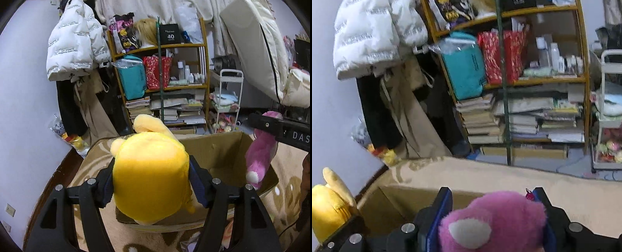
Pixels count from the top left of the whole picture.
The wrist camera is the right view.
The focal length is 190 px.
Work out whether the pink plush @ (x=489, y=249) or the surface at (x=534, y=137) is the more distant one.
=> surface at (x=534, y=137)
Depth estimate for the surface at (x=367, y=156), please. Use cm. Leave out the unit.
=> 113.2
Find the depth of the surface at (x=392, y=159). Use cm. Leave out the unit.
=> 107.7
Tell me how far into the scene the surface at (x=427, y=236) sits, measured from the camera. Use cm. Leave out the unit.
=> 6.9
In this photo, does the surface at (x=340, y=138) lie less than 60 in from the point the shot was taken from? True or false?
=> true
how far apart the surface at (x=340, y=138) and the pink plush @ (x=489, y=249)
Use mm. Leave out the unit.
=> 1209
